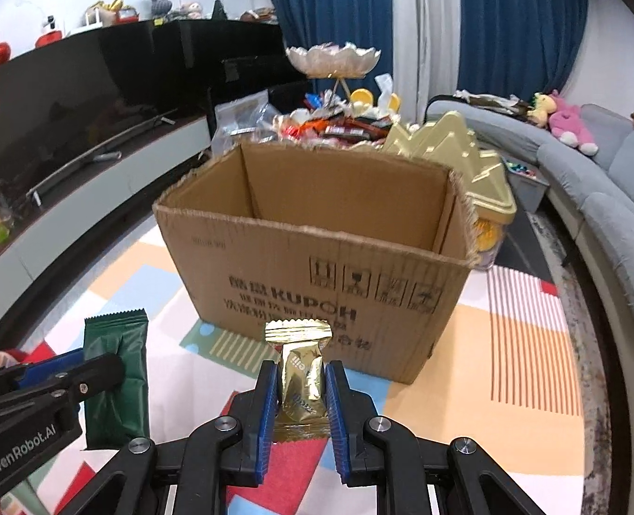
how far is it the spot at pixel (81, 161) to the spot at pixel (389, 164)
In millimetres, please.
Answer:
Straight line: 1581 millimetres.
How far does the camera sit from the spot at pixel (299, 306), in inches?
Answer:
Depth: 8.4 inches.
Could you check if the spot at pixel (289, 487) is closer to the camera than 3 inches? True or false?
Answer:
false
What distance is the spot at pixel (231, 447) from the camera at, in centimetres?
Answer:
The camera is 6.5 centimetres from the spot at pixel (231, 447).
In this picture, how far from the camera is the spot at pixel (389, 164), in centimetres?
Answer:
Somewhere near 26.8 centimetres.
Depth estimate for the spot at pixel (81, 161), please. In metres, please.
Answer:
Its depth is about 1.076 metres.
